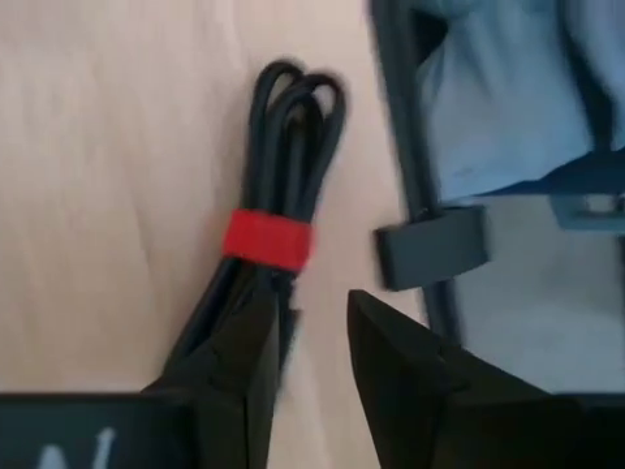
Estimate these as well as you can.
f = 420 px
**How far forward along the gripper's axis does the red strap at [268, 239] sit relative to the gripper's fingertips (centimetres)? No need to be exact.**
About 2 centimetres.

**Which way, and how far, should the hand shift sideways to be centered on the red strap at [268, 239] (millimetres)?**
13 millimetres left.

